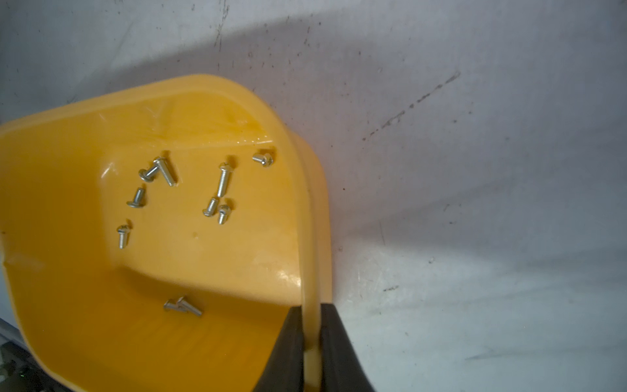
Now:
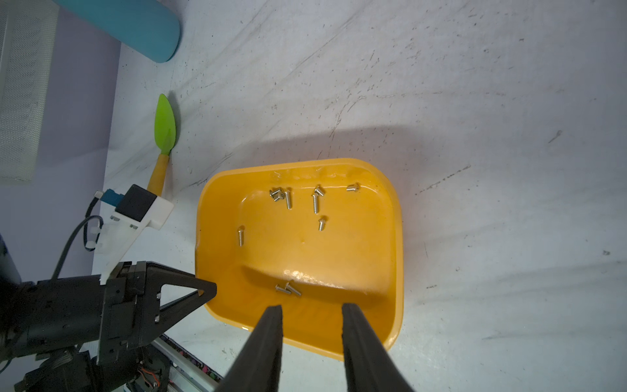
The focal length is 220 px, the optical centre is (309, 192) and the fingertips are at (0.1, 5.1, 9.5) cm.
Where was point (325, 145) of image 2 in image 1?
[209, 64]
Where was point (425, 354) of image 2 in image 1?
[382, 380]
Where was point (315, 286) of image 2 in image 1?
[225, 297]
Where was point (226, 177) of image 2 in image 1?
[20, 132]
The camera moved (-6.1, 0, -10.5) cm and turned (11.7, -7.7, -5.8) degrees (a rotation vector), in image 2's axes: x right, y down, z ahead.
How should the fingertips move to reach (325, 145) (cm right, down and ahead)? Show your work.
In image 1: (209, 64)
Lens distortion: small
Corrected for the turn = (209, 64) rotated by (-11.7, 7.7, 5.8) degrees = (259, 116)
Disparity in x = 259 - 325 = -66 px
Pixels from centre = 259 - 309 = -50 px
Depth = (focal length × move right - pixels from centre × move ahead) / disparity = (220 × (-6.1) - (-50) × (-10.5)) / (-66) = (-1342 - 525) / (-66) = -1867 / (-66) = 28.3 cm
Right of the camera ≈ 2.0 cm
Down from the camera ≈ -5.6 cm
Offset = (right, down, depth) - fingertips = (2.0, -5.6, 28.3) - (0.1, 5.1, 9.5) = (1.9, -10.7, 18.8) cm
Between the fingers? no
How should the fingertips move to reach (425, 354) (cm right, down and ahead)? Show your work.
In image 1: (382, 380)
Lens distortion: small
Corrected for the turn = (382, 380) rotated by (-11.7, 7.7, 5.8) degrees = (412, 503)
Disparity in y = 503 - 354 = 149 px
Pixels from centre = 503 - 192 = 311 px
Depth = (focal length × move down - pixels from centre × move ahead) / disparity = (220 × 0 - 311 × (-10.5)) / 149 = (0 - (-3265.5)) / 149 = 3265.5 / 149 = 21.9 cm
Right of the camera ≈ 11.5 cm
Down from the camera ≈ 15.1 cm
Offset = (right, down, depth) - fingertips = (11.5, 15.1, 21.9) - (0.1, 5.1, 9.5) = (11.4, 10.0, 12.4) cm
Between the fingers? no
